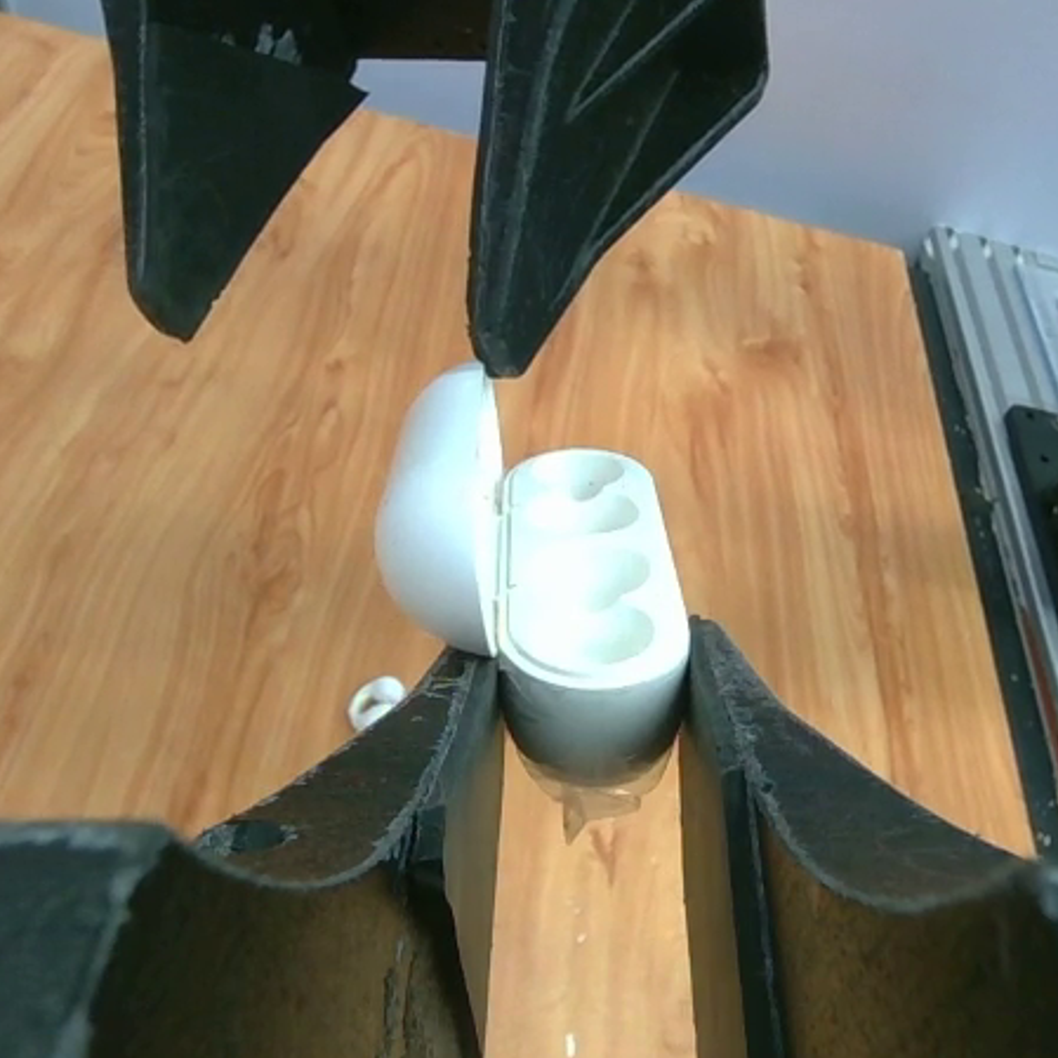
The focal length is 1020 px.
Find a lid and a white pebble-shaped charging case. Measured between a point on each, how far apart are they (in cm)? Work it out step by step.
Lid: at (439, 505), depth ≈ 12.7 cm
White pebble-shaped charging case: at (524, 554), depth ≈ 13.2 cm
Offset across the image ≈ 1.2 cm
Depth offset = 13.2 - 12.7 = 0.5 cm
Total distance = sqrt(offset across the image^2 + depth offset^2) = sqrt(1.2^2 + 0.5^2) = 1.3 cm
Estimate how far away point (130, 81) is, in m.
0.158
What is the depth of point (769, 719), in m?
0.103
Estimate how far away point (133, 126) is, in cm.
15.9
